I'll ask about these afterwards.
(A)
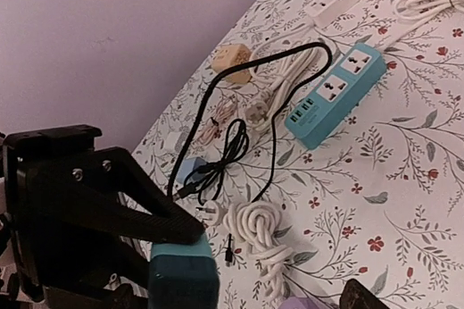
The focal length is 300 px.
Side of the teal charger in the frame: right.
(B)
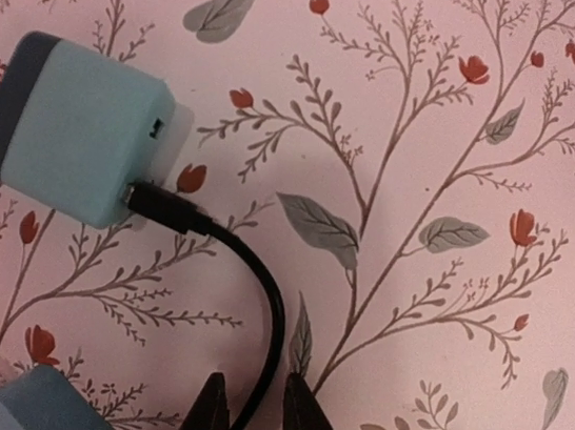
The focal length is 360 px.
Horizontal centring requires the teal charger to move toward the right.
